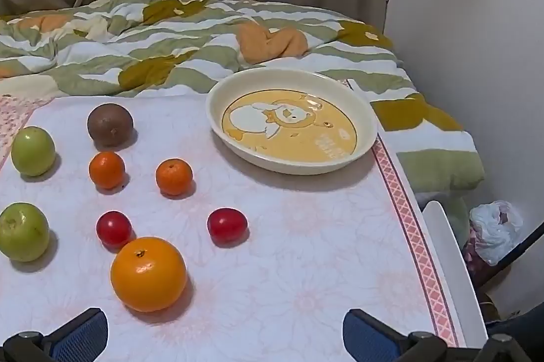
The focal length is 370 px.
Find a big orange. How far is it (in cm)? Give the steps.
Position in the image: (149, 271)
Opposite edges: (133, 240), (163, 309)
Span in the image = sqrt((163 - 133)^2 + (309 - 240)^2) = 75 px
Physical span: about 5.6 cm
Distance = focal length * physical span / span in the image = 370 * 5.6 / 75 = 27.6 cm
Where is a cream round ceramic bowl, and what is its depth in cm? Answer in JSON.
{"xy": [257, 79], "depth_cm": 46.3}
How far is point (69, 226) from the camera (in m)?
0.340
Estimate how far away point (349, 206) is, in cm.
35.9
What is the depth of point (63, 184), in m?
0.375
